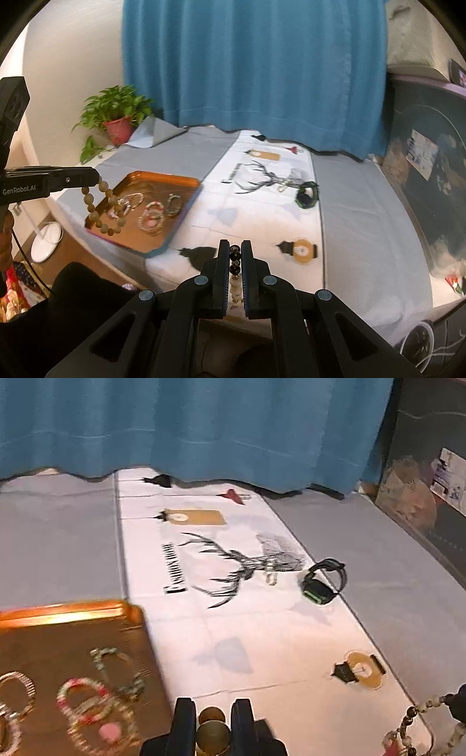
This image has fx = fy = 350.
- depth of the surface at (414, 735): 34.1 cm
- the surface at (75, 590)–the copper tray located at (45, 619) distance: 6.8 cm
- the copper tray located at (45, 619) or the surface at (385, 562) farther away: The surface at (385, 562)
